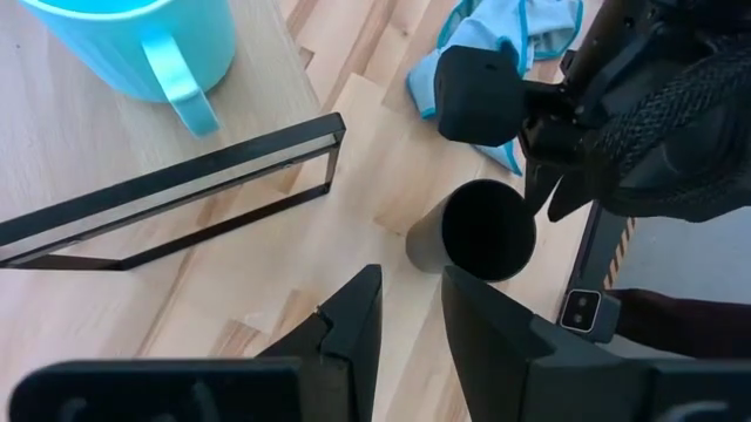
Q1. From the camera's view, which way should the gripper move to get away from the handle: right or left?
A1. right

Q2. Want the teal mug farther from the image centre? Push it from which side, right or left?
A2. right

